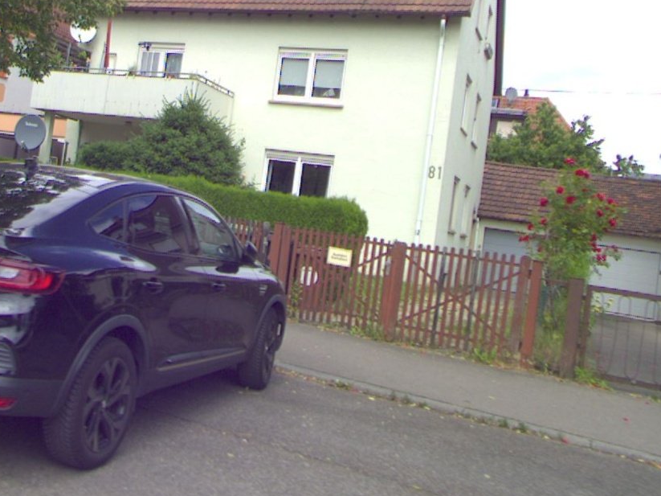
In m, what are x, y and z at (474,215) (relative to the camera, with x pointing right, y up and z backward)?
(4.64, 1.11, -27.76)

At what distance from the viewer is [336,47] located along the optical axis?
21.4 m

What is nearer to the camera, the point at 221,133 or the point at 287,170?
the point at 221,133

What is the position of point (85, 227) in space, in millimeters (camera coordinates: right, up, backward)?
(-1282, 98, -4017)

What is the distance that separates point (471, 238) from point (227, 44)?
10466 millimetres

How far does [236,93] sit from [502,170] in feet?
41.9

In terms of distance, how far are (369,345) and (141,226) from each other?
532 cm

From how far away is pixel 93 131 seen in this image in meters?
23.5

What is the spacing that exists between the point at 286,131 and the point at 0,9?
1159cm

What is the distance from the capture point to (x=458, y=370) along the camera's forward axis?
8.85 meters

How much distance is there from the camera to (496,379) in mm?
8785

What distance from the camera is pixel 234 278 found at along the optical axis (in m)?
5.83

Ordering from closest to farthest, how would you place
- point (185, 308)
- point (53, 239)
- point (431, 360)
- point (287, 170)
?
1. point (53, 239)
2. point (185, 308)
3. point (431, 360)
4. point (287, 170)

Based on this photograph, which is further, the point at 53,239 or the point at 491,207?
the point at 491,207

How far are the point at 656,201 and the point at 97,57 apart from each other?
19225 millimetres

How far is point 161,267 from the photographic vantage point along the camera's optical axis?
188 inches

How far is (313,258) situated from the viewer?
10.2 metres

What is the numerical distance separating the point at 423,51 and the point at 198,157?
683 cm

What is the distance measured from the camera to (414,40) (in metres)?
20.9

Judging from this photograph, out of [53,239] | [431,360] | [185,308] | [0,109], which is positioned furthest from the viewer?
[0,109]

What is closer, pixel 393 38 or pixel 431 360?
pixel 431 360

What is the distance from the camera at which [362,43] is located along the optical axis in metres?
21.2

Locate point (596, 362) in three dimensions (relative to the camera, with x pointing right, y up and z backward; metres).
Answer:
(3.30, -1.37, -11.06)
